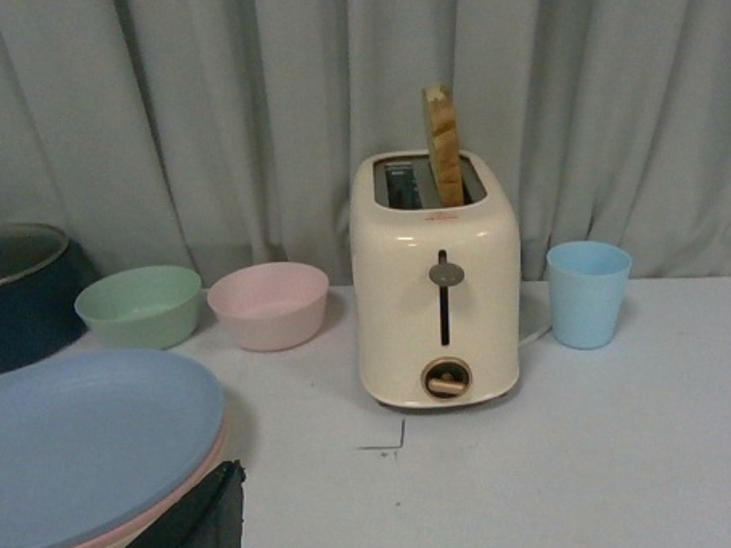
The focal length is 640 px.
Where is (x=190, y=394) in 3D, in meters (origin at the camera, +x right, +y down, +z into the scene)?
(-0.140, 0.097, 0.522)

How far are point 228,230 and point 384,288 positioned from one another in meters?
0.29

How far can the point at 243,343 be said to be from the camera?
61.3 centimetres

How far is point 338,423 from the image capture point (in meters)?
0.51

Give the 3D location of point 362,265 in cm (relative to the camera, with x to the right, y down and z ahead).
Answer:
(-0.2, -0.5, 47.4)

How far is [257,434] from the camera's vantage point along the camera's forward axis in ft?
1.65

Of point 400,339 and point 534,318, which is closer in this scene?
point 400,339

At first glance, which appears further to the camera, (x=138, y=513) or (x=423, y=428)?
(x=423, y=428)

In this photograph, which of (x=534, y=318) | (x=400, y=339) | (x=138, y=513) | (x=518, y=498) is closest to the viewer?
(x=138, y=513)

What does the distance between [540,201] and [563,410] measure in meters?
0.24

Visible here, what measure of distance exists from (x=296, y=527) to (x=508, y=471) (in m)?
0.15

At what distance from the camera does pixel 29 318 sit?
0.61m

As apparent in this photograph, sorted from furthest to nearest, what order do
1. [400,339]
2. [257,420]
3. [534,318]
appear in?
[534,318], [257,420], [400,339]

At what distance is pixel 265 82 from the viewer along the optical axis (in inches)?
23.98

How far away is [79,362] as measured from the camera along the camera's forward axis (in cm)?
55.9

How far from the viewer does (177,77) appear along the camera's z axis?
626mm

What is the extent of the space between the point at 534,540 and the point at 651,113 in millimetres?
410

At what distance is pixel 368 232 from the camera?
18.37 inches

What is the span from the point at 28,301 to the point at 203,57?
272mm

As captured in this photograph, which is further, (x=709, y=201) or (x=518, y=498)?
(x=709, y=201)

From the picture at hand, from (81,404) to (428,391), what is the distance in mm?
290

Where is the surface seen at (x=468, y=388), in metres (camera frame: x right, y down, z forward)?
(0.080, 0.088, 0.485)

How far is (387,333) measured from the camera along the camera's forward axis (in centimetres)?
47.4
